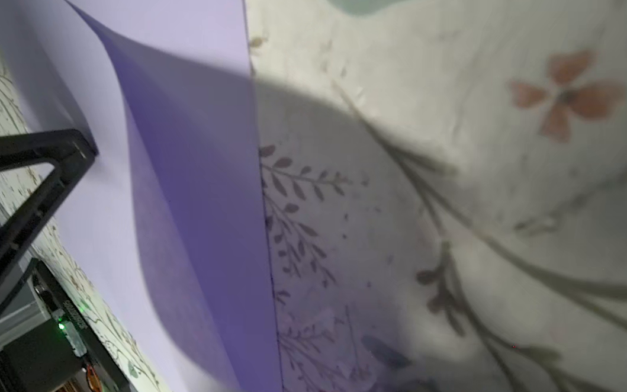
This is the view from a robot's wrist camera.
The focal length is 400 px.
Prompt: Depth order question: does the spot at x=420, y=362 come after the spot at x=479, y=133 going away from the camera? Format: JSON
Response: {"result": true}

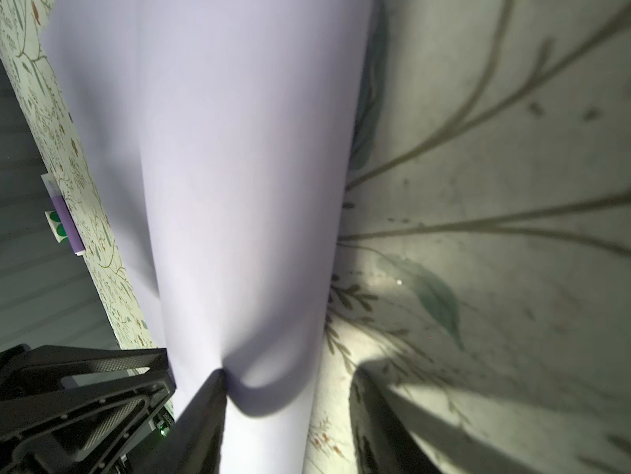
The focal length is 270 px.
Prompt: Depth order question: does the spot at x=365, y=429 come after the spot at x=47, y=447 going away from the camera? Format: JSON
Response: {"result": false}

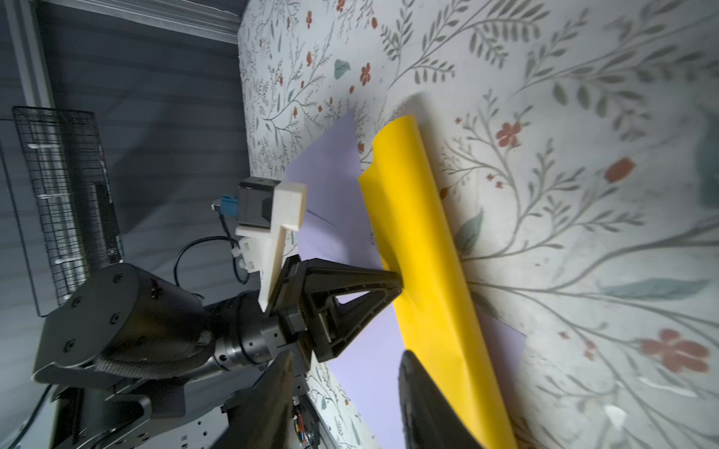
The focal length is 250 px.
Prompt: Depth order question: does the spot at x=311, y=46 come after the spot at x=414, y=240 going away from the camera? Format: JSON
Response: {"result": true}

